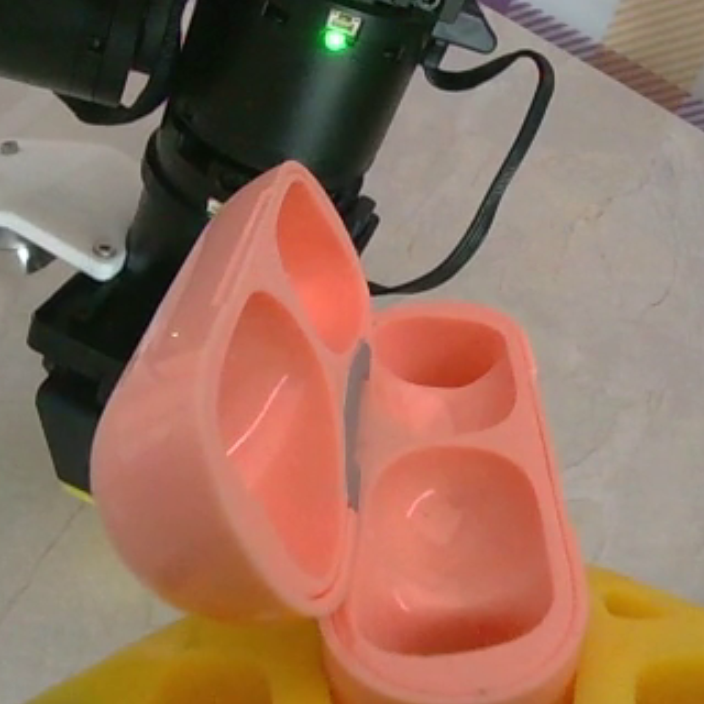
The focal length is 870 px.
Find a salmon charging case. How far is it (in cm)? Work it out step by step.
Location: (317, 456)
Edge pixels: (172, 287), (569, 702)
Size in pixels = sqrt((569 - 172)**2 + (702 - 287)**2) = 574 px
Actual size ~ 4.4 cm
Depth = focal length * actual size / size in pixels = 870 * 4.4 / 574 = 6.7 cm
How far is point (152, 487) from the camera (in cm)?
5.3
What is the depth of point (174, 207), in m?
0.225
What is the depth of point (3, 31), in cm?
18.0
